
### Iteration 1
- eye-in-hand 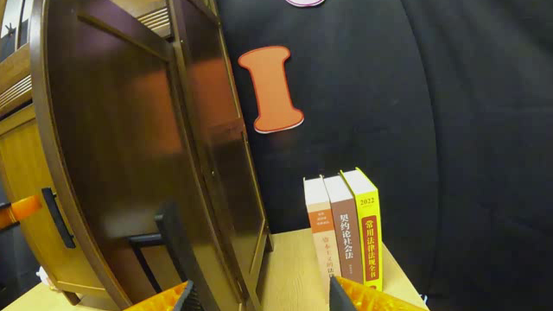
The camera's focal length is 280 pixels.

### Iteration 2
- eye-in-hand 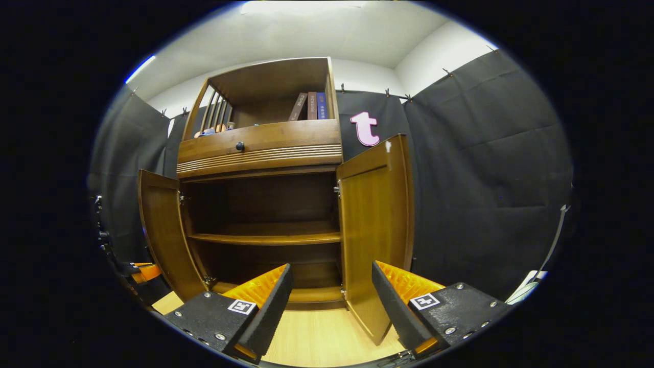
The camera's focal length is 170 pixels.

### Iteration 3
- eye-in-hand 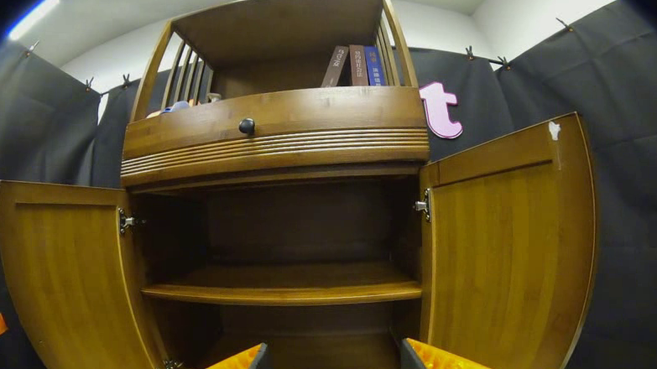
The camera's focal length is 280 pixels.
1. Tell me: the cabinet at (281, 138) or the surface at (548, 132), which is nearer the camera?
The surface at (548, 132).
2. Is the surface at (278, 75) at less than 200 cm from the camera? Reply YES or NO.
YES.
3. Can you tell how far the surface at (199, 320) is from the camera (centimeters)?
62.7 cm.
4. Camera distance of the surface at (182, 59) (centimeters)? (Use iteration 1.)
37.9 cm.
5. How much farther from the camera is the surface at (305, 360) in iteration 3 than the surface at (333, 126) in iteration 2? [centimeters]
14.1 cm.
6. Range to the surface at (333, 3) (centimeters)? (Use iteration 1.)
85.5 cm.
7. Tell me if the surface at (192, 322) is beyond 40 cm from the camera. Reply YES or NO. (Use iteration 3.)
YES.
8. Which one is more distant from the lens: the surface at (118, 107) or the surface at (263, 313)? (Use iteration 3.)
The surface at (118, 107).
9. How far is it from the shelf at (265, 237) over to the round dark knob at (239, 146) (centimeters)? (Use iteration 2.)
33.4 cm.
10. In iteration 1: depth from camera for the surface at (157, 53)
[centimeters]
30.2 cm.
